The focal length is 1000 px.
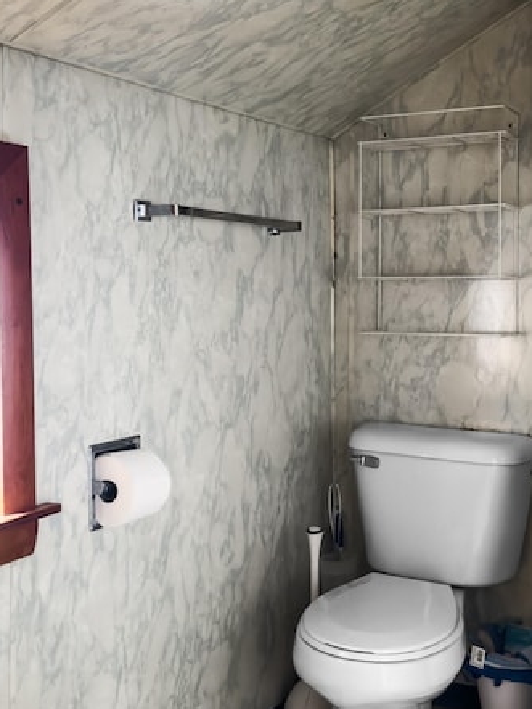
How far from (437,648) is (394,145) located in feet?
5.02

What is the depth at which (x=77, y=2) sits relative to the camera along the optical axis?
1879mm

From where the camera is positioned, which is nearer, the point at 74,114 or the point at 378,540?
the point at 74,114

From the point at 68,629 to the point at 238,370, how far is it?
2.83ft

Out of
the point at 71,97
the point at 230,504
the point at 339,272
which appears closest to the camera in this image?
the point at 71,97

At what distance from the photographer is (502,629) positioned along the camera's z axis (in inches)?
116

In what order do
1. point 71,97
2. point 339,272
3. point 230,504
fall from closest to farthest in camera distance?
point 71,97 < point 230,504 < point 339,272

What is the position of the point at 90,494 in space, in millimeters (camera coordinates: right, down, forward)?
(-376, 301, 2164)

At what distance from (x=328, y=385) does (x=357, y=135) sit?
0.80 m

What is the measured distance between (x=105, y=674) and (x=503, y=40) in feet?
6.79

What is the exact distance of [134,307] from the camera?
7.47 feet

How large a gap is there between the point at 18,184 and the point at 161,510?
868 mm

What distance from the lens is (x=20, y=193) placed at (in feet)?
6.33

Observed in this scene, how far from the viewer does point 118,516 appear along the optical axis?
7.00 feet

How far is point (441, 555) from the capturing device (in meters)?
2.81

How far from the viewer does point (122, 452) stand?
219 cm

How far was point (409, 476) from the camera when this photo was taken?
9.30 feet

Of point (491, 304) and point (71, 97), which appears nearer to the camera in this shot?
point (71, 97)

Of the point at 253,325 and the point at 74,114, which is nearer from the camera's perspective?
the point at 74,114

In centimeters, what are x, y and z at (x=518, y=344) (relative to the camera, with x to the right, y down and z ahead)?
(75, -3, 294)

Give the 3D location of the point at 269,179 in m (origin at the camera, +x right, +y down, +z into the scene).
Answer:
(0.01, -0.50, 2.82)

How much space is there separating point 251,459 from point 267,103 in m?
0.97

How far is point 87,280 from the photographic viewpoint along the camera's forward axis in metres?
2.13
